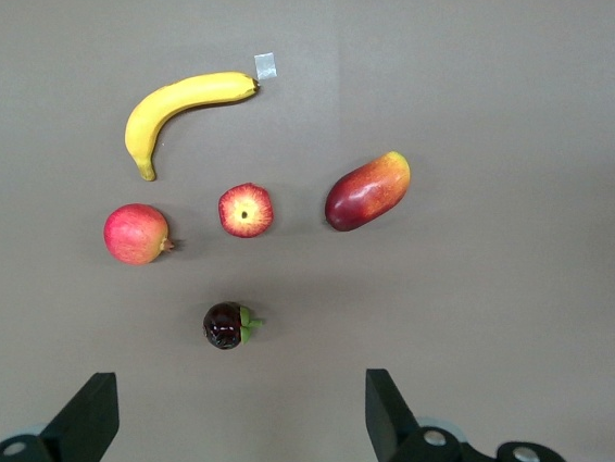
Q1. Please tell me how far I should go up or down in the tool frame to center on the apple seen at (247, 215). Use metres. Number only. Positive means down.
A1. -0.04

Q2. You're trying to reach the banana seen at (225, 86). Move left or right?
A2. left

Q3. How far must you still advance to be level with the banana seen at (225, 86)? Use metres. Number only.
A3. 0.36

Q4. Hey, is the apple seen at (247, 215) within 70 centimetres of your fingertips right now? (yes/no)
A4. yes

